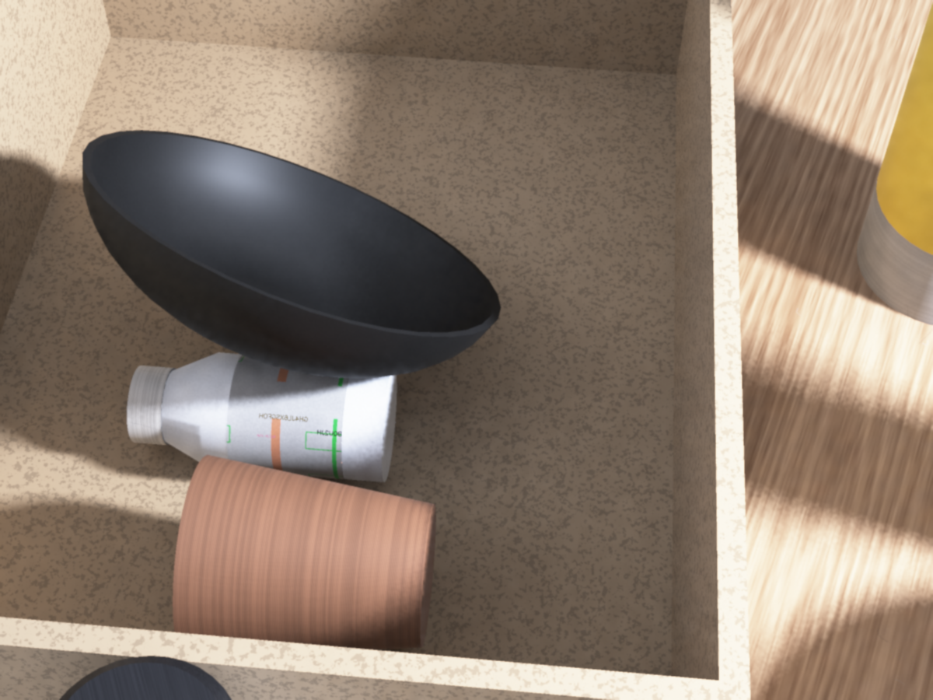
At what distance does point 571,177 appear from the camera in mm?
689

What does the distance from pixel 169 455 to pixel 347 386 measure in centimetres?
8.6

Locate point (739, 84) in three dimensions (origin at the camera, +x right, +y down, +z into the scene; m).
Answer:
(0.134, -0.131, 0.734)

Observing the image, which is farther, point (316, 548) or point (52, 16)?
point (52, 16)

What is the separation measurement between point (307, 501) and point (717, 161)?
0.614 feet

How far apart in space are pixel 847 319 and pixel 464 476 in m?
0.185

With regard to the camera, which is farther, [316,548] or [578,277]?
[578,277]

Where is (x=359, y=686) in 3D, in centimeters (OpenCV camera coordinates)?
(-2.9, 9.2, 40.8)

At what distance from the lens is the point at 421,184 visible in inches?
26.97

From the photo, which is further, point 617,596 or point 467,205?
point 467,205

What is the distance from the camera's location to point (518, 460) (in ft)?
1.935

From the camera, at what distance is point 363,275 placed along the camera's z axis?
2.039 feet

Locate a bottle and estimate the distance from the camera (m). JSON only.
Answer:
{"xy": [267, 416], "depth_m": 0.553}

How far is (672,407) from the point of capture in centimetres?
60.6

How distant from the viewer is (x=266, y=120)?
711 mm

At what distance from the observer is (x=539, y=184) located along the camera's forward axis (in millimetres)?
686

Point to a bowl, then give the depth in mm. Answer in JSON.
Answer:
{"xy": [283, 256], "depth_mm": 620}

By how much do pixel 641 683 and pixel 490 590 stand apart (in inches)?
6.10

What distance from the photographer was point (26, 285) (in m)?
0.645
